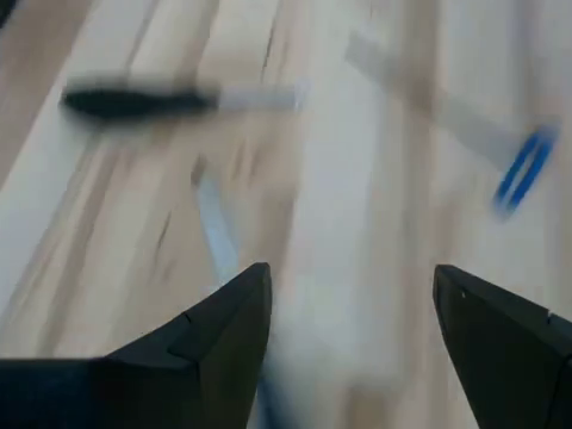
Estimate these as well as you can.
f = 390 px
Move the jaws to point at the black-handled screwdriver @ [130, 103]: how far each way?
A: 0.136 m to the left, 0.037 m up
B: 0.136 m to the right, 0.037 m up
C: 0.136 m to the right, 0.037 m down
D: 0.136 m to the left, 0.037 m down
A
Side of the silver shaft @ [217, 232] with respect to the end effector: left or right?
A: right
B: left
B
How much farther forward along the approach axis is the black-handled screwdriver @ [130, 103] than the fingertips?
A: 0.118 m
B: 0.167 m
B
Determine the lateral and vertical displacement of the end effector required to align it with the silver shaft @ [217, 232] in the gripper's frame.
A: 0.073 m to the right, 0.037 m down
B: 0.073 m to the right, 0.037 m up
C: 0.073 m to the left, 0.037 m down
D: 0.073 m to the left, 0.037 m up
C
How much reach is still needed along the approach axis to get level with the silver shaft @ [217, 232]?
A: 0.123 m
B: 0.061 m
A
